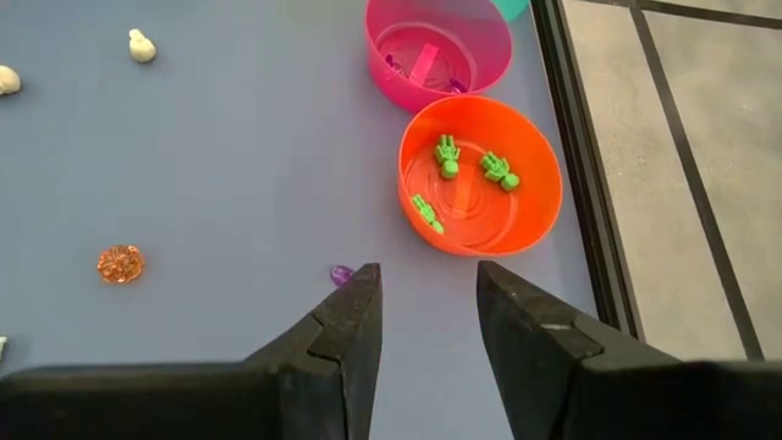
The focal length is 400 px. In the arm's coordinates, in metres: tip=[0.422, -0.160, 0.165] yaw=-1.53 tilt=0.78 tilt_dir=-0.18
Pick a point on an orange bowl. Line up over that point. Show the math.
Orange bowl: at (538, 202)
Spot straight below the gripper: (350, 342)
Offset right in the image ~ 0.129 m
Offset up in the image ~ 0.099 m
Image right, in the arm's axes = (cos(yaw), sin(yaw)) = (cos(-1.53), sin(-1.53)) = (0.041, -0.999)
Image up, in the arm's axes = (-sin(yaw), cos(yaw)) = (0.999, 0.041)
Move = offset right * image right + offset up * image up = 0.129 * (0.041, -0.999) + 0.099 * (0.999, 0.041) = (0.104, -0.125) m
Goal = tip + move = (0.422, -0.160) + (0.104, -0.125) = (0.526, -0.285) m
Length of the move = sqrt(0.104**2 + (-0.125)**2) = 0.163 m
Lined up already (within 0.02 m)? 0.163 >= 0.02, so no
